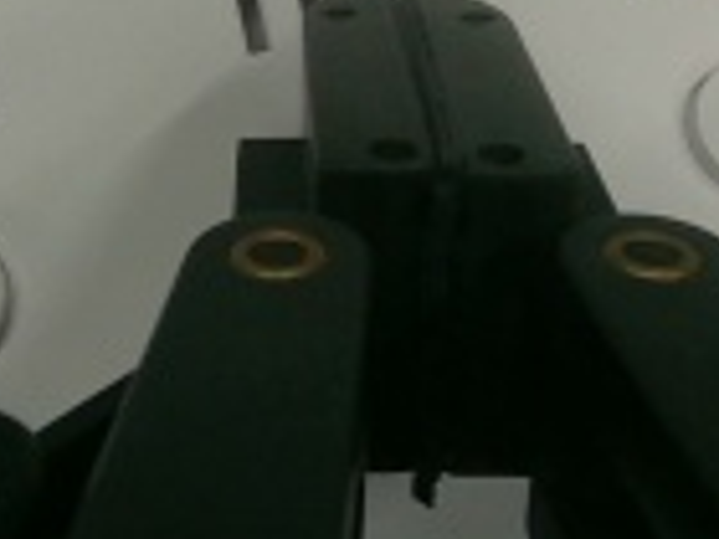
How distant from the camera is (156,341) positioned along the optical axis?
6.8 centimetres

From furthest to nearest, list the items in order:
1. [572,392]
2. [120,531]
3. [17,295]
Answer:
[17,295] > [572,392] > [120,531]

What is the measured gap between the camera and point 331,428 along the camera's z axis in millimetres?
62

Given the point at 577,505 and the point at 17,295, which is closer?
the point at 577,505

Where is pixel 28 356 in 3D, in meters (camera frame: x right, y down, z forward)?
(-0.032, 0.008, 0.107)

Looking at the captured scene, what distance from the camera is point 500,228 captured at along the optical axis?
0.267 ft

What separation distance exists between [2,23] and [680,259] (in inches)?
2.88

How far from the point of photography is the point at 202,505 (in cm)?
5.7

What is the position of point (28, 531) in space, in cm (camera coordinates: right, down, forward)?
(-1.8, 1.4, 6.2)

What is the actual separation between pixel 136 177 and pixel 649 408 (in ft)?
0.20

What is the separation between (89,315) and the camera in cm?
10.8

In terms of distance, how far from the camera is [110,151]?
4.37 inches

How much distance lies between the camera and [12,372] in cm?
10.6

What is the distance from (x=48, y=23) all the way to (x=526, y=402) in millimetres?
64

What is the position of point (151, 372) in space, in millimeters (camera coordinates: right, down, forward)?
(-12, 6, 66)

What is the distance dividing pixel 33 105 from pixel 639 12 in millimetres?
64

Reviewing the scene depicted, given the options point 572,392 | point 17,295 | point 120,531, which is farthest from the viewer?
point 17,295

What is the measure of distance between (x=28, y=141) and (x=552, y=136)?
0.06 metres

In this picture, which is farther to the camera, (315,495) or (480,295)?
(480,295)

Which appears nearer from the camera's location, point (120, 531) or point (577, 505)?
point (120, 531)

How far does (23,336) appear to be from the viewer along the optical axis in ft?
0.35

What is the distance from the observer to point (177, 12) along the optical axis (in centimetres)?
11.4
